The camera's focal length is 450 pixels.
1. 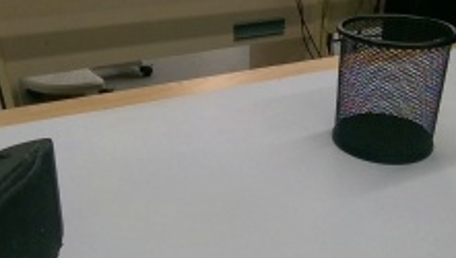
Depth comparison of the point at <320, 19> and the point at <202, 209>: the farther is the point at <320, 19>.
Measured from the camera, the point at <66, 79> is 1973 mm away.
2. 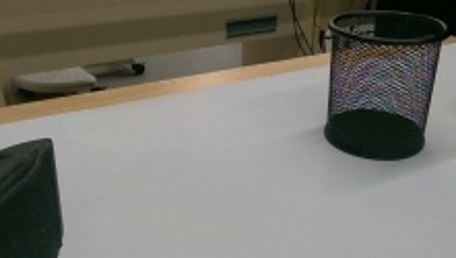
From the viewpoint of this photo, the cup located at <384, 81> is 328 mm away.
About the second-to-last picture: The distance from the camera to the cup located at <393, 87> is 328 mm.
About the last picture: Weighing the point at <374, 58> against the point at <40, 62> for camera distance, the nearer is the point at <374, 58>.
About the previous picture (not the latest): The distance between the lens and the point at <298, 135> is 400 mm.
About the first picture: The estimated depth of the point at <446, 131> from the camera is 404 mm.
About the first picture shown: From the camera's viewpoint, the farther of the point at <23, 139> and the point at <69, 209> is the point at <23, 139>.
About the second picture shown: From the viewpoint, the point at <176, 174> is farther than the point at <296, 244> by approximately 71 mm.
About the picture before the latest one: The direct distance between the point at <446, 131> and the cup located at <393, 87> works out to 113 mm.
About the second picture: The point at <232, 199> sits 311 mm from the camera.
